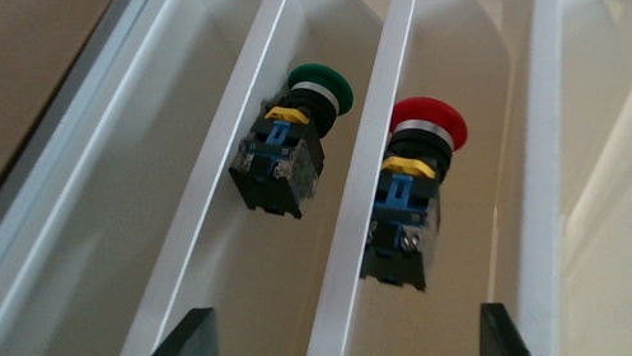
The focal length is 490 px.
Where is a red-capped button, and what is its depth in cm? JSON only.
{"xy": [419, 108], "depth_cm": 21.0}
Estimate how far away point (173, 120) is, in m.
0.252
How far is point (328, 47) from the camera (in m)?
0.264
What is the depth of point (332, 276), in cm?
17.2
